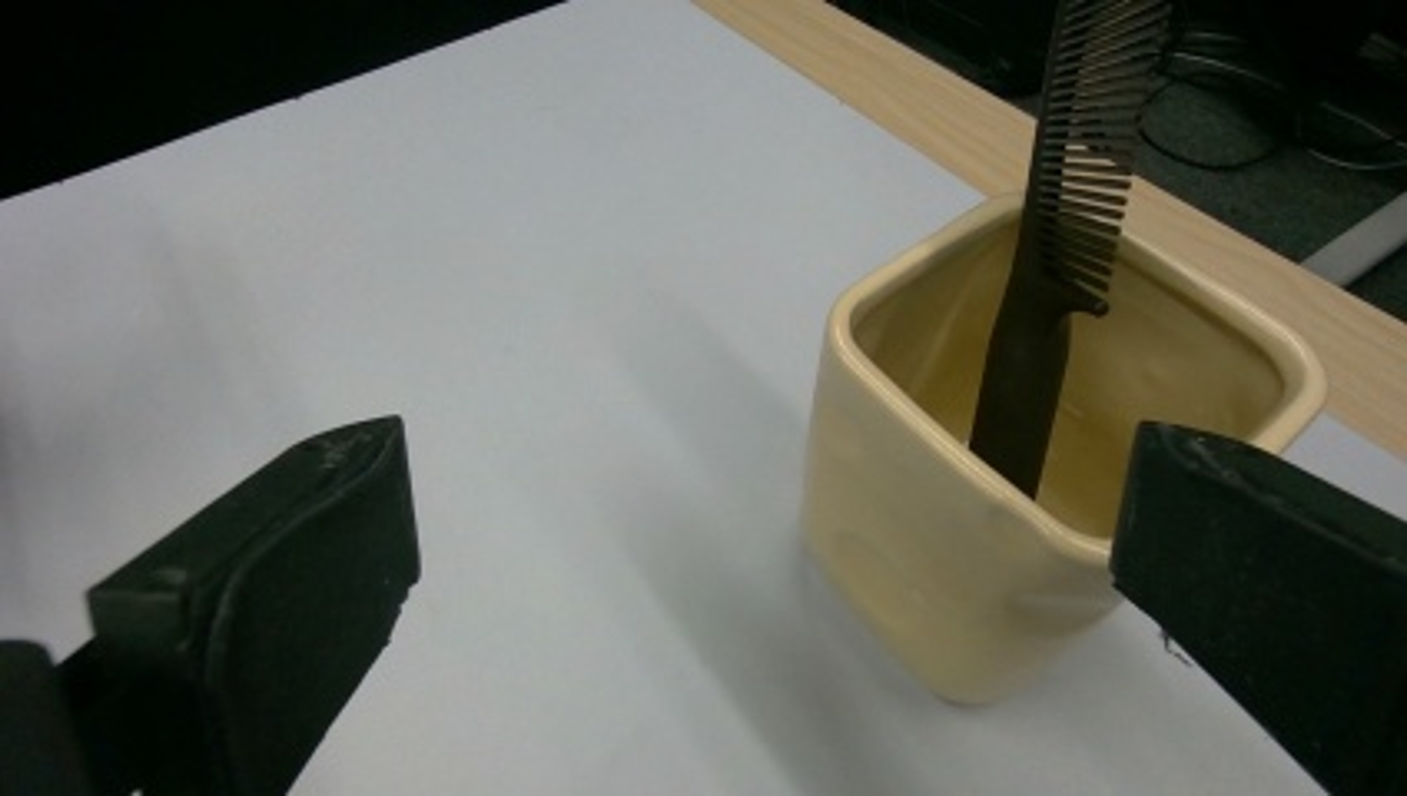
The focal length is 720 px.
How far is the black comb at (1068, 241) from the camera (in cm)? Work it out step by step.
Physical size ≈ 1.9 cm
Opposite edges: (1021, 230), (1111, 251)
Apparent size = √((1111 − 1021)² + (251 − 230)²) = 92 px
Distance from the camera = focal length × physical size ÷ apparent size = 720 × 1.9 ÷ 92 = 14.9 cm
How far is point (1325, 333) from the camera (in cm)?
30.9
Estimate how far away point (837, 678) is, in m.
0.218
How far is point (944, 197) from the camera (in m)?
0.346
